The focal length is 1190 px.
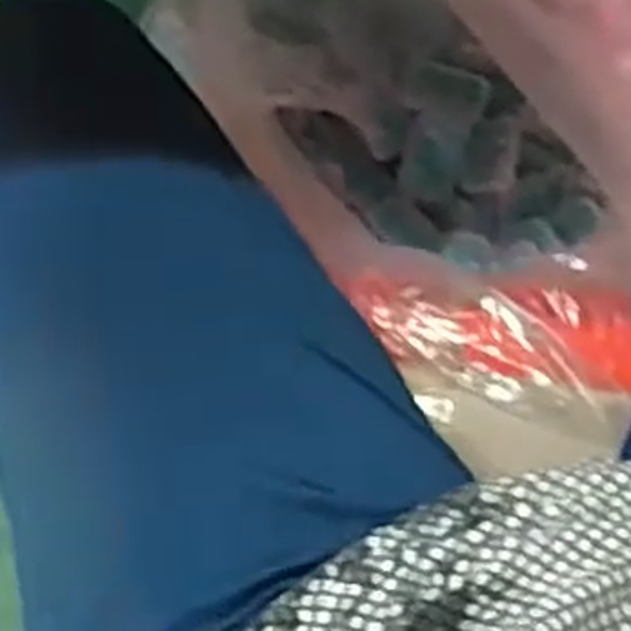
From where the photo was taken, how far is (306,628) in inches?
15.93

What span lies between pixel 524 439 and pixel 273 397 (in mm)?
115

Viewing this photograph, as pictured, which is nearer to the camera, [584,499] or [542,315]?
[584,499]

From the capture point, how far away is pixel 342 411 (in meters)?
0.49

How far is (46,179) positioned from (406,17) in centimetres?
36.4

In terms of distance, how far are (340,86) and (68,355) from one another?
0.36 m

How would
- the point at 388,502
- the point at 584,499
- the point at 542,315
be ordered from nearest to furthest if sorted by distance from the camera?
the point at 584,499 → the point at 388,502 → the point at 542,315

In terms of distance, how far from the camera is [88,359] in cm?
49.2

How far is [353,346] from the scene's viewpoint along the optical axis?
1.638ft

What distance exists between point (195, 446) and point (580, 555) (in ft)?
0.55

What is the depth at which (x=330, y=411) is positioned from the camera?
49.0 centimetres

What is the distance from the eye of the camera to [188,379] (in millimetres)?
494

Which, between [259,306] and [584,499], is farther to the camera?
[259,306]

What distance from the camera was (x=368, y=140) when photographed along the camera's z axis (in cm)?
79.5

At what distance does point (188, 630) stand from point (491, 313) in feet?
0.69

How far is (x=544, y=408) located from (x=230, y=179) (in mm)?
169

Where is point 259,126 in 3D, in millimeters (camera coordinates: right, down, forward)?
(-31, -103, 642)

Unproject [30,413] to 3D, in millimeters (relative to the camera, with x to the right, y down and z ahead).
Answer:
(-119, 41, 490)

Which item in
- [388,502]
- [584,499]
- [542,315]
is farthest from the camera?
[542,315]

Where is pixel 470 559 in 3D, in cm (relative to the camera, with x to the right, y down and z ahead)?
(4.8, 7.7, 39.5)

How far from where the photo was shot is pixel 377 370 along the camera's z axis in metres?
0.50

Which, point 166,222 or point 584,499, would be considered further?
point 166,222

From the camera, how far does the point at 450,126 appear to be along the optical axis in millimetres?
810
